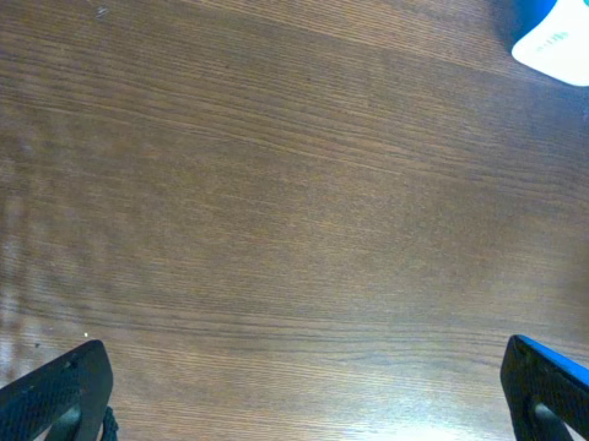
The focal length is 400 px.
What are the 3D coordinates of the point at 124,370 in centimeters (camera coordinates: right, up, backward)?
(-13.6, -12.1, -32.3)

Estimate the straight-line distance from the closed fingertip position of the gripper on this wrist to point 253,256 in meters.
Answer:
0.240

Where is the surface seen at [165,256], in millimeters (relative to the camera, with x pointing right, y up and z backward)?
(-104, -29, -324)

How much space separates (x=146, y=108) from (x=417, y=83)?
228 millimetres

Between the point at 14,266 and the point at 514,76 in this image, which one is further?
the point at 514,76

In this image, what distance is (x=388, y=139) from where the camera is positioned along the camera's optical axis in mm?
342

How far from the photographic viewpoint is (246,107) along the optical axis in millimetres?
327

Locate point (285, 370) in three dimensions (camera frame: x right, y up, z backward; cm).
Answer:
(-0.8, -12.8, -33.8)

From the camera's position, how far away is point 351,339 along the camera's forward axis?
344 millimetres

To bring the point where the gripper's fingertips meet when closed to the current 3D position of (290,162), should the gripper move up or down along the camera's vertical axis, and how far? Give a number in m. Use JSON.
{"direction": "up", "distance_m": 0.082}

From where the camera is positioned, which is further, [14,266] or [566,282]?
[566,282]

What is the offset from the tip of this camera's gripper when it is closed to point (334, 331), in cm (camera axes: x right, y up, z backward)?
(3.2, -6.2, -24.7)

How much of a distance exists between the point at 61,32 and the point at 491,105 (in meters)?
0.361

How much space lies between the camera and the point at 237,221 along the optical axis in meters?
0.330

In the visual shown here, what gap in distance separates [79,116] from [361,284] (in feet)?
0.868

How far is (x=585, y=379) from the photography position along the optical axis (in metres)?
0.072

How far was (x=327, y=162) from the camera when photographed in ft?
1.103

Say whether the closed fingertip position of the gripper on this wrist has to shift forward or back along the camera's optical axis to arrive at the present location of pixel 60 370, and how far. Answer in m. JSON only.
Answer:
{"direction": "back", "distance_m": 0.017}

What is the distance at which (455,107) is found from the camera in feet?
1.141

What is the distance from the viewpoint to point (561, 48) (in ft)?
1.038

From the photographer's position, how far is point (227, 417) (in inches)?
13.15

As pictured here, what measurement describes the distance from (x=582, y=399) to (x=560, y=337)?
37.0 centimetres

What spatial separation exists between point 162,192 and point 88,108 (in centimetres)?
8.5

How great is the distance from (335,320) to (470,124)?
8.32 inches
